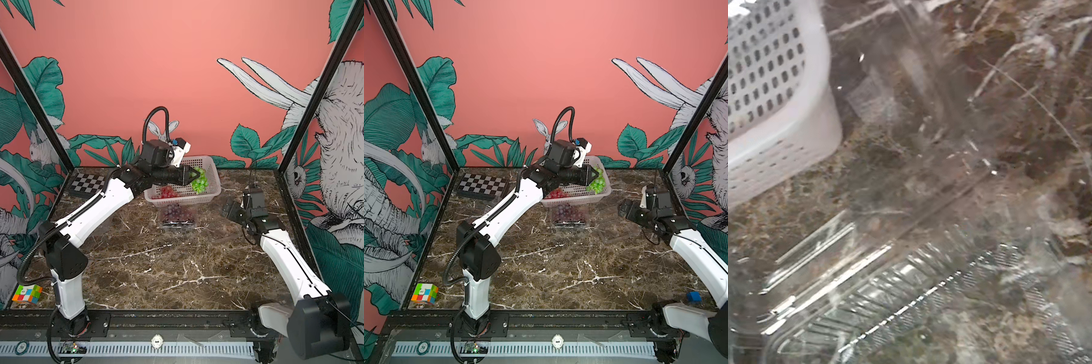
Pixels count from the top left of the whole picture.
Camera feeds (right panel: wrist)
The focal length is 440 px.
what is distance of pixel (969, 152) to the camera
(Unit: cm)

29.3 cm

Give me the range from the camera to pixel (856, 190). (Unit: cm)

31.1 cm

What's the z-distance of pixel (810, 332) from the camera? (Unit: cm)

29.1 cm

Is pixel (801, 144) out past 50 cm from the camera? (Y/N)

N

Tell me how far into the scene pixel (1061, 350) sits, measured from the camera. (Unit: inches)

9.6 in

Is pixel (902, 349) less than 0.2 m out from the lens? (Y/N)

N

